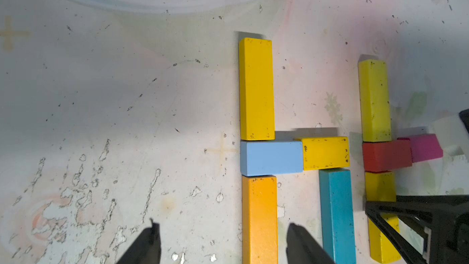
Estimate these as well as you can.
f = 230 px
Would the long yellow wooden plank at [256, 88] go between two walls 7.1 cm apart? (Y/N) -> Y.
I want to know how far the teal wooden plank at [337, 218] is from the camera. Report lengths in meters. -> The camera is separated from the teal wooden plank at [337, 218] by 0.228 m.
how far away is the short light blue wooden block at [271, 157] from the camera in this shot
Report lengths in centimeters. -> The estimated depth of the short light blue wooden block at [271, 157] from the camera is 20.8 cm.
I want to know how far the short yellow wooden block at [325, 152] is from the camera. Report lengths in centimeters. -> The depth of the short yellow wooden block at [325, 152] is 22.8 cm.
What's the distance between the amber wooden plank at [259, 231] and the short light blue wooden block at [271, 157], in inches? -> The direct distance between the amber wooden plank at [259, 231] and the short light blue wooden block at [271, 157] works out to 2.4 in.
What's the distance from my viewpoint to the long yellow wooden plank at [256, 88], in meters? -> The long yellow wooden plank at [256, 88] is at a depth of 0.210 m.
